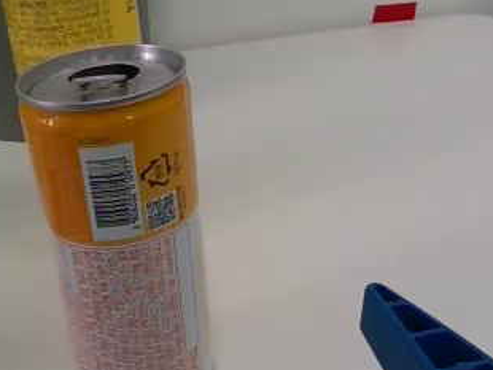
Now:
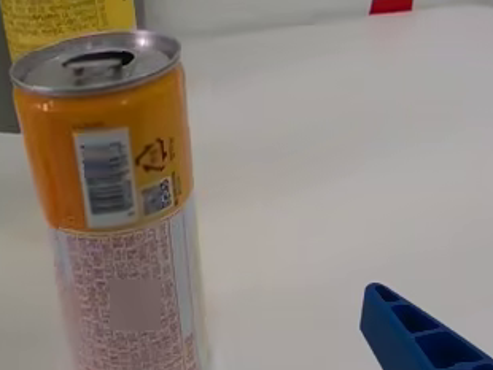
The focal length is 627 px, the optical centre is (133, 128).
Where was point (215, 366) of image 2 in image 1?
out of view
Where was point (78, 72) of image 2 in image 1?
[84, 87]
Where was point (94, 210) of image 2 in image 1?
[99, 223]
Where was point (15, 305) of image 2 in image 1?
[19, 316]
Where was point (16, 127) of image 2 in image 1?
[21, 138]
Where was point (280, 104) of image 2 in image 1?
[283, 113]
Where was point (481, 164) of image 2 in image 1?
[484, 175]
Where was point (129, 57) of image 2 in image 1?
[134, 72]
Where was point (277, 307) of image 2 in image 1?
[281, 319]
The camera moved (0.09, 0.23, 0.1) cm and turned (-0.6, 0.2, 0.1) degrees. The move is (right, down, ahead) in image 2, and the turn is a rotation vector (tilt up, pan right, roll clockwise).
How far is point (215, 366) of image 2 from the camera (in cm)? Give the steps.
Same point in image 1: out of view, so can't triangulate
Depth ≈ 24.7 cm
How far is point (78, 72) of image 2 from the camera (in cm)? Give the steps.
Same point in image 1: (84, 87)
Lens distortion: small
With the camera's turn undone = (84, 87) rotated by (0.6, -0.2, -0.1) degrees = (82, 80)
Parallax in y = 80 − 72 = 8 px, too small to triangulate
Depth ≈ 17.9 cm
